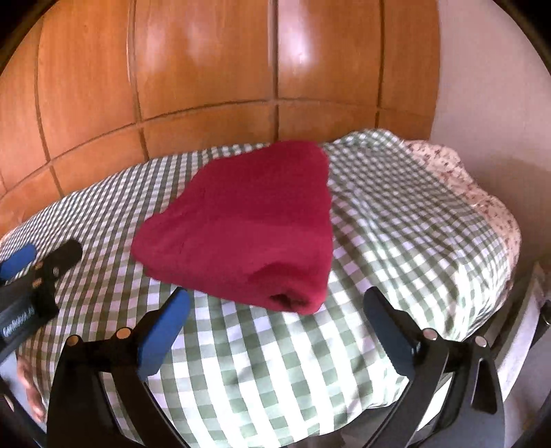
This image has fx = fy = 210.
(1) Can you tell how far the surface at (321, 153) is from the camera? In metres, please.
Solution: 0.317 m
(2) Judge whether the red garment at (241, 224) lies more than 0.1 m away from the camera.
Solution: Yes
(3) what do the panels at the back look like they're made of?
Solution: varnished wood
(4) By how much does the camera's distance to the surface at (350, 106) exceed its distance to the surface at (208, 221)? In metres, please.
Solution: 0.378 m
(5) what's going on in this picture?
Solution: a dark red piece of fabric lies loosely folded on a checked cloth in front of wooden panels, with black gripper fingers reaching in from both sides.
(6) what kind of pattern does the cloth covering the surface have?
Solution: it has a green and white checked pattern.
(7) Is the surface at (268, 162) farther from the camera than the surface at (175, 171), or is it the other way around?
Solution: The surface at (175, 171)
